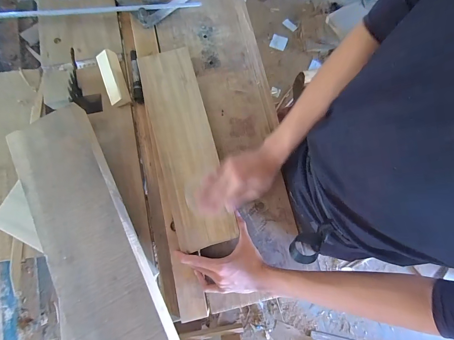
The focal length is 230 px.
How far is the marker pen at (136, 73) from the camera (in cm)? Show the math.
Opposite edges: (131, 50), (139, 103)
Real size across the view ≈ 12.7 cm
Size in pixels = √((139 - 131)² + (103 - 50)²) = 54 px
Distance = focal length × real size / size in pixels = 230 × 12.7 / 54 = 54.1 cm
